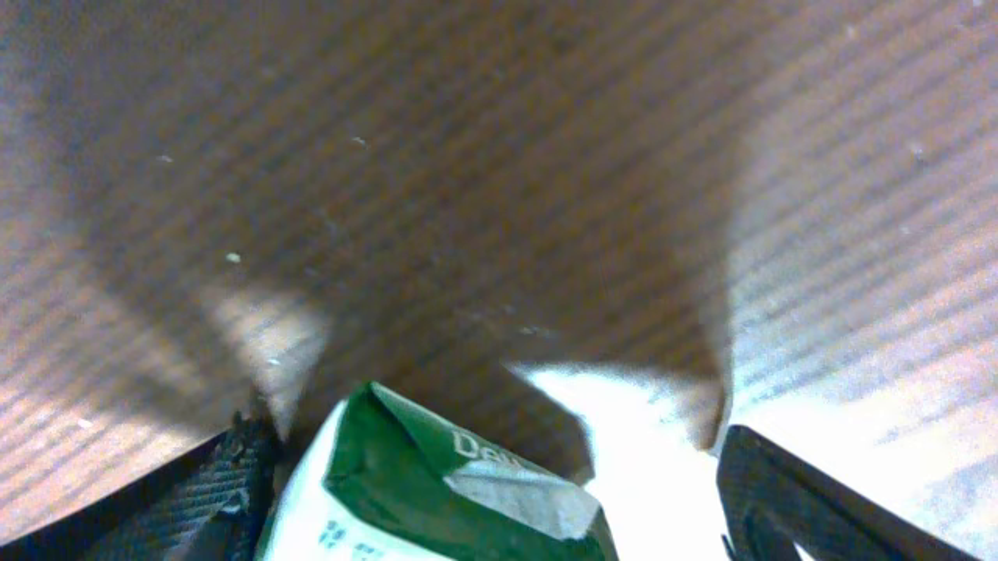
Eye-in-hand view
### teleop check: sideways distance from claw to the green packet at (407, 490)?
12 mm to the left

